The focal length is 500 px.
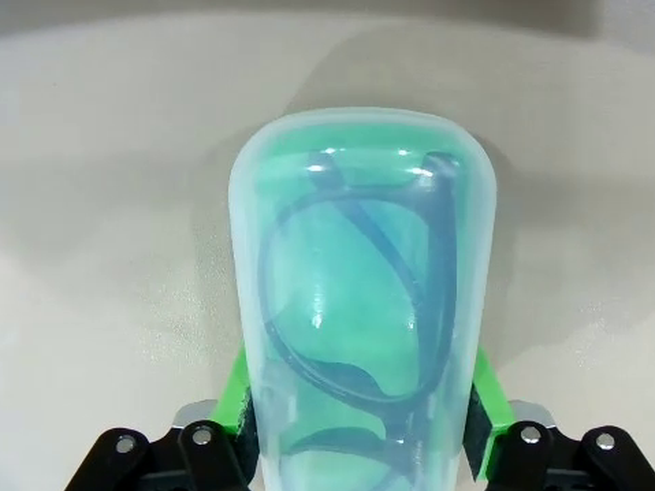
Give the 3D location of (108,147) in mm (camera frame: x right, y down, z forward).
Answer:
(-65, -29, 135)

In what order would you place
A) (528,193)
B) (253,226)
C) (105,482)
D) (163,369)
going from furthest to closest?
(163,369) > (528,193) > (253,226) > (105,482)

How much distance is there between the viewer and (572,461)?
9.0 cm

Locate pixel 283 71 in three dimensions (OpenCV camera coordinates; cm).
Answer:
(-1.2, -4.6, 12.4)

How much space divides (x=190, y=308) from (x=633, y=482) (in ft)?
0.430

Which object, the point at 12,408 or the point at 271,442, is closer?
the point at 271,442

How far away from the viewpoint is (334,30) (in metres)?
0.119

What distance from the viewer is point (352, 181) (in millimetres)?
104

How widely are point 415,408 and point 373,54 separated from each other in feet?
0.296

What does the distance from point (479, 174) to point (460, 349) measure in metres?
0.042

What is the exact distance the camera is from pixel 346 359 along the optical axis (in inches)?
4.42

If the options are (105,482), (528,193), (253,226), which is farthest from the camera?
(528,193)

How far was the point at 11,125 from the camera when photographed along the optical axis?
0.135 m

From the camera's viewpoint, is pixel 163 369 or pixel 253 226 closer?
pixel 253 226

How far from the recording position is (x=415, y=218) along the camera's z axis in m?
0.104

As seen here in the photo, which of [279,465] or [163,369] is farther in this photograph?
[163,369]

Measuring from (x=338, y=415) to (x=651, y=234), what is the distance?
10.9 centimetres

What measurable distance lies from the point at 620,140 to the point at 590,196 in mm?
19

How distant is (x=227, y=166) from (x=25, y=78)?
0.075 m

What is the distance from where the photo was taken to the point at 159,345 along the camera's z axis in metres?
0.158

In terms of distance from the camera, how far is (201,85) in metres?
0.127

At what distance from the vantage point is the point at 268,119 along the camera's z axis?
0.424 feet

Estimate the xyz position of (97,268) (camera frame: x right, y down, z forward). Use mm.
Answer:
(-76, 8, 150)
